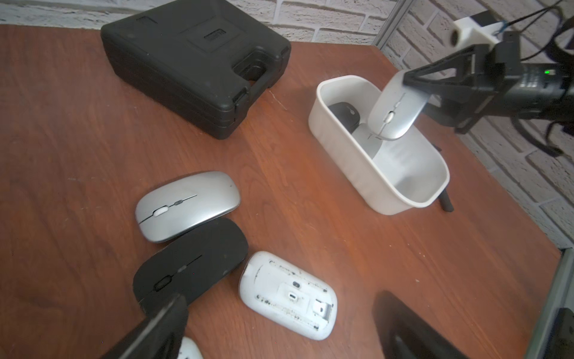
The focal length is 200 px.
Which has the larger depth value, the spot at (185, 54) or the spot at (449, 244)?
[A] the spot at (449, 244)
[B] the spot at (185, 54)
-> A
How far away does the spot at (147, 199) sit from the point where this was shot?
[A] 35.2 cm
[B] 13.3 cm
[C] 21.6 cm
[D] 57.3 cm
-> C
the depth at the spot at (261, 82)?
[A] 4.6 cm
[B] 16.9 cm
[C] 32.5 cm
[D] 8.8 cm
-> C
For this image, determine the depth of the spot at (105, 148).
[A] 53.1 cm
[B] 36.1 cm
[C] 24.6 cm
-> C
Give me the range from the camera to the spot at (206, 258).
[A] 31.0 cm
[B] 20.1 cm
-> B
